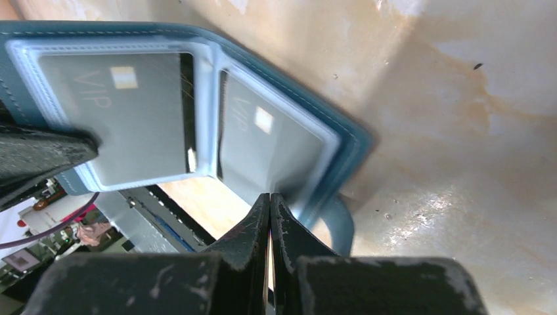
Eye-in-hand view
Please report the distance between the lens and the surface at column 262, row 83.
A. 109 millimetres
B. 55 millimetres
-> A
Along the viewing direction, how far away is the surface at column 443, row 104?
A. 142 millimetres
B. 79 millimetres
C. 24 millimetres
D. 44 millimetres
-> B
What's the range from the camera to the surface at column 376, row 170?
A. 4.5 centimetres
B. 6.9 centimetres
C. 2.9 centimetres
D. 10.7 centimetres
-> D
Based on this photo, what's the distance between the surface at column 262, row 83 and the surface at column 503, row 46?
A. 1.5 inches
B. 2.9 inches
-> B
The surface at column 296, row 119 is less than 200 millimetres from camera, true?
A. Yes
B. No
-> A
